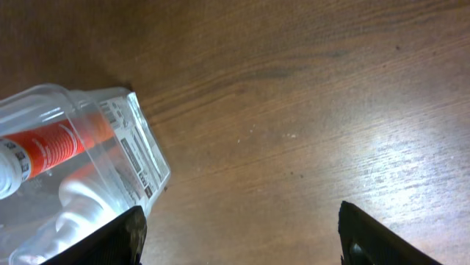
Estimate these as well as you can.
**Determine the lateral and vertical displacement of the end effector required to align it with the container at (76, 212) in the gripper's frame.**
left: 10 centimeters, down: 4 centimeters

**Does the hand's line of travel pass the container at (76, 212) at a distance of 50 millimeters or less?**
no

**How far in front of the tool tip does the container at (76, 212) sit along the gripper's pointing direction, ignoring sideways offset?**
approx. 5 centimeters

